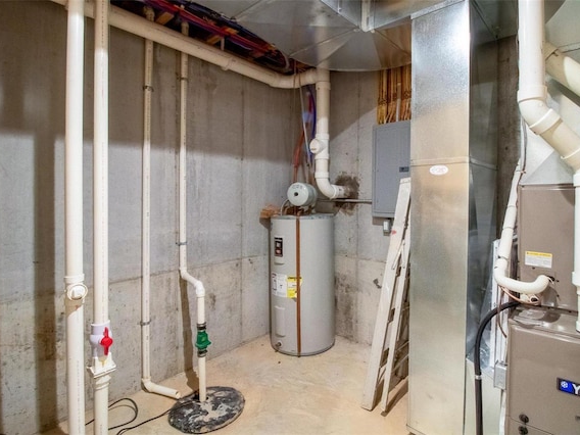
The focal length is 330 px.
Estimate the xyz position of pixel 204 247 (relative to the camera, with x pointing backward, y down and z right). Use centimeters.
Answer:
(-268, 25, -70)

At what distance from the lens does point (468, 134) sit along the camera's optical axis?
166cm

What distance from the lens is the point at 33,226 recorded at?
71.0 inches

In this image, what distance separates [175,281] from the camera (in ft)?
8.13

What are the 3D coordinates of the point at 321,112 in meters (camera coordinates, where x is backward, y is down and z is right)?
(-2.97, -0.94, 0.28)

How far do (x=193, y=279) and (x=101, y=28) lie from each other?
1585 millimetres

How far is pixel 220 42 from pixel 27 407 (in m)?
2.79

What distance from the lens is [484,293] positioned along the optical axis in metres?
1.86

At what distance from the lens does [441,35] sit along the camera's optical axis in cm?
174

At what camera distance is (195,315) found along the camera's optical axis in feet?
8.56

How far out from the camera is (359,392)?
7.59ft

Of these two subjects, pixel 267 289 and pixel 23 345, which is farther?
pixel 267 289

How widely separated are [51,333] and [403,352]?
2357 mm

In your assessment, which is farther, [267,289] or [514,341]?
[267,289]

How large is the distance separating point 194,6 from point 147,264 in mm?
1791

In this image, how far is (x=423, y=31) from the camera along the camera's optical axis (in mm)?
1798

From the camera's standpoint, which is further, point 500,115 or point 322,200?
point 322,200

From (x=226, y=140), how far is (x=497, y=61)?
2.04m

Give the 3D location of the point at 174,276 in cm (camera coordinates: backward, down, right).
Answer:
(-247, 45, -88)

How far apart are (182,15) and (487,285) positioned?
8.37 feet

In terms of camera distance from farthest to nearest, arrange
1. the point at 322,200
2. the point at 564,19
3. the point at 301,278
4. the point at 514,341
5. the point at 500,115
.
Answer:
1. the point at 322,200
2. the point at 301,278
3. the point at 500,115
4. the point at 564,19
5. the point at 514,341

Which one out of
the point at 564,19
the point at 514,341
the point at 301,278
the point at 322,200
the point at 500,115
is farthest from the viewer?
the point at 322,200

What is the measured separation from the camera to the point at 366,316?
3.04m
